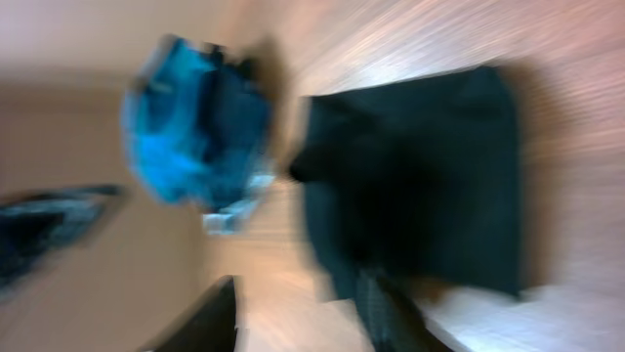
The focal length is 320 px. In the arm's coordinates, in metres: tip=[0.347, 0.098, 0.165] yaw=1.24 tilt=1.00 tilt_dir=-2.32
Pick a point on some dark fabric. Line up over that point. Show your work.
Dark fabric: at (404, 165)
Spot straight below the gripper: (543, 220)
Gap right in the image ≈ -0.091 m
Gap up in the image ≈ 0.030 m
Image right, in the arm's axes = (cos(yaw), sin(yaw)) = (cos(1.24), sin(1.24)) = (0.325, 0.946)
Image up, in the arm's axes = (-sin(yaw), cos(yaw)) = (-0.946, 0.325)
Move = gap right × image right + gap up × image up = -0.091 × (0.325, 0.946) + 0.030 × (-0.946, 0.325) = (-0.058, -0.076) m
Target = tip + move = (0.347, 0.098) + (-0.058, -0.076) = (0.289, 0.022) m
Distance to move = √((-0.058)² + (-0.076)²) = 0.096 m
Lined up before moving (within 0.02 m)? 0.096 ≥ 0.02, so no
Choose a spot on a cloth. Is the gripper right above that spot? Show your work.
Cloth: at (196, 108)
Spot straight below the gripper: (543, 220)
Gap right in the image ≈ -0.404 m
Gap up in the image ≈ 0.104 m
Image right, in the arm's axes = (cos(yaw), sin(yaw)) = (cos(1.24), sin(1.24)) = (0.325, 0.946)
Image up, in the arm's axes = (-sin(yaw), cos(yaw)) = (-0.946, 0.325)
Move = gap right × image right + gap up × image up = -0.404 × (0.325, 0.946) + 0.104 × (-0.946, 0.325) = (-0.230, -0.348) m
Target = tip + move = (0.347, 0.098) + (-0.230, -0.348) = (0.117, -0.250) m
Distance to move = √((-0.230)² + (-0.348)²) = 0.417 m
Lined up (within 0.02 m)? 0.417 ≥ 0.02, so no
